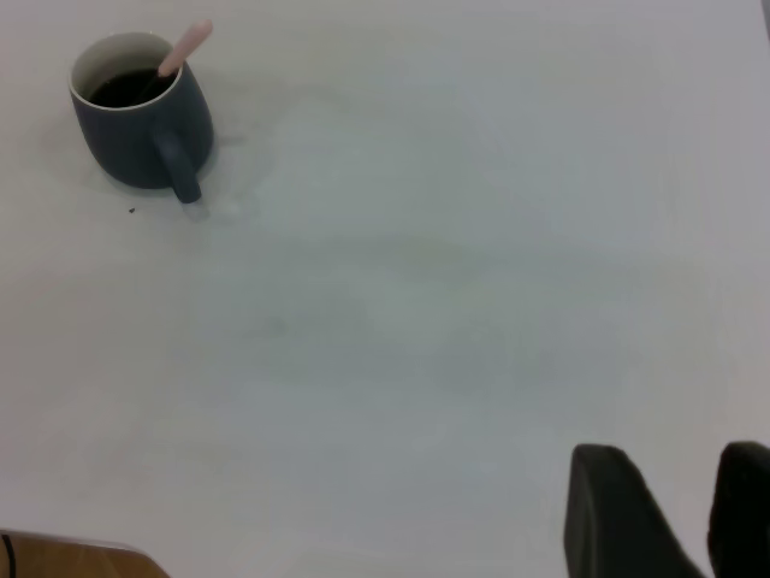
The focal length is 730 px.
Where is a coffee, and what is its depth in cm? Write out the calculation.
Pixel: (132, 89)
Opposite edges: (91, 96), (173, 80)
Span in pixels = √((173 − 91)² + (96 − 80)²) = 84 px
Physical span ≈ 6.6 cm
Distance from the camera = focal length × physical span ÷ span in pixels = 730 × 6.6 ÷ 84 = 57.4 cm
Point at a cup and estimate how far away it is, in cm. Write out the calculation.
Pixel: (153, 145)
Opposite edges: (86, 143), (203, 99)
Span in pixels = √((203 − 86)² + (143 − 99)²) = 125 px
Physical span ≈ 9.3 cm
Distance from the camera = focal length × physical span ÷ span in pixels = 730 × 9.3 ÷ 125 = 54.3 cm
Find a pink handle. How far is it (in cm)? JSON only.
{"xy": [170, 60], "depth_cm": 52.9}
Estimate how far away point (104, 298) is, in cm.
53.6
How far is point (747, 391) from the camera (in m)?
0.506
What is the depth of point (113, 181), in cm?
58.8
